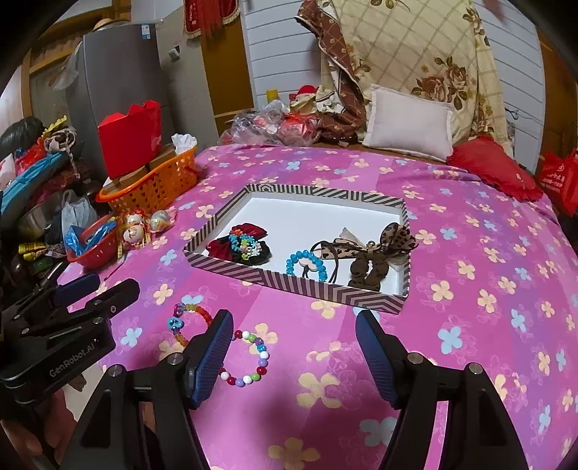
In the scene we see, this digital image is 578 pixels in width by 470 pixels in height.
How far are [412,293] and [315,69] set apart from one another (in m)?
1.201

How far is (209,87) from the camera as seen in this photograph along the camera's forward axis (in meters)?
1.105

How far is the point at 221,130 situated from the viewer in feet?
4.330

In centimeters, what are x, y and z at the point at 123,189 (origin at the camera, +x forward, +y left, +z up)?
(39.5, 39.0, 15.8)

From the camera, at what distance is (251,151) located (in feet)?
2.605

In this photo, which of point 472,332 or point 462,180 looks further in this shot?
point 462,180

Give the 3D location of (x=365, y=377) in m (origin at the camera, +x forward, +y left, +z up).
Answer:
(0.196, -0.076, -0.124)

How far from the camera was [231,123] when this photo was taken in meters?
1.026

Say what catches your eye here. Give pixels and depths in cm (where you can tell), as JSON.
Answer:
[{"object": "red bow", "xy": [220, 249], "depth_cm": 34.1}, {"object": "striped box", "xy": [300, 283], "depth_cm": 26.6}, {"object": "blue bead bracelet", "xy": [307, 265]}, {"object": "spotted brown bow", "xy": [375, 253], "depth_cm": 29.7}]

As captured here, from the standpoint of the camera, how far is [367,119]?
2.743 feet

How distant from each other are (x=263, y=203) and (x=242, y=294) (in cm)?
23.5

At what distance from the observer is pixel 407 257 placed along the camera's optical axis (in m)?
0.266

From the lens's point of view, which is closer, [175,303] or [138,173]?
[175,303]

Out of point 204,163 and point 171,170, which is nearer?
point 171,170

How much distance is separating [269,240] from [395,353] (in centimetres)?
31.4

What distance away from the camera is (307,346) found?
0.232 metres

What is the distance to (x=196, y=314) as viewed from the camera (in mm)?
278

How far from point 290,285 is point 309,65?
3.976 ft
